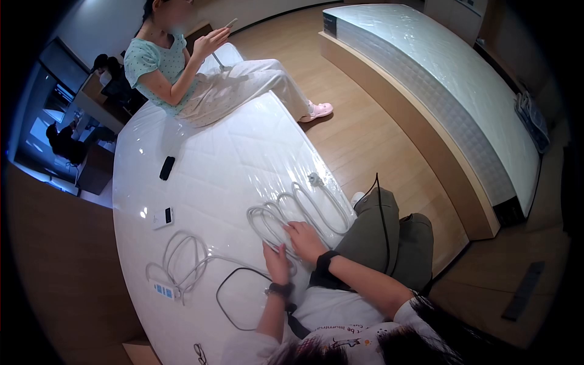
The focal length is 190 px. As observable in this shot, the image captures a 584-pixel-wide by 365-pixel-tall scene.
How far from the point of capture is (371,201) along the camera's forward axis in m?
0.498

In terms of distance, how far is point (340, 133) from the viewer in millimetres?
1122

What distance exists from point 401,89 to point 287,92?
27.06 inches

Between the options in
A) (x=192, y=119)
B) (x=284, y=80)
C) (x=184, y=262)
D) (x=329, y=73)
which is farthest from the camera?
(x=329, y=73)

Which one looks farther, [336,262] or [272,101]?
[272,101]

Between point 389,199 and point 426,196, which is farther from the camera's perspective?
point 426,196

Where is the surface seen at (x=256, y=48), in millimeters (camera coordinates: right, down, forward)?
(-407, -1679, 1735)

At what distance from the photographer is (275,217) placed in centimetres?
55.1

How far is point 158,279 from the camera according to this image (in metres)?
0.555

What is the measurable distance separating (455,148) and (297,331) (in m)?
1.086

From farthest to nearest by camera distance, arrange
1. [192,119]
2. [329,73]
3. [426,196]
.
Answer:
1. [329,73]
2. [426,196]
3. [192,119]

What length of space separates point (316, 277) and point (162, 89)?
30.95 inches

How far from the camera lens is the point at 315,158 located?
59.2 cm

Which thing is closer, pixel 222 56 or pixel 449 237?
pixel 449 237

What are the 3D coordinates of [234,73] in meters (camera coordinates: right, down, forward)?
(-0.273, -0.558, 0.743)

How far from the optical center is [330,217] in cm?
52.5

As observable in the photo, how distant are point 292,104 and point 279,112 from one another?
278 millimetres

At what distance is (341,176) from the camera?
40.50 inches

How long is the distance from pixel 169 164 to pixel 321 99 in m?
1.231

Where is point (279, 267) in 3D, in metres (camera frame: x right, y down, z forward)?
(-0.030, 0.202, 0.458)

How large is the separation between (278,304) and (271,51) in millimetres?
2182

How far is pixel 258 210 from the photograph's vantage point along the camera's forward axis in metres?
0.567

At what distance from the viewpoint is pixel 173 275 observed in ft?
1.855
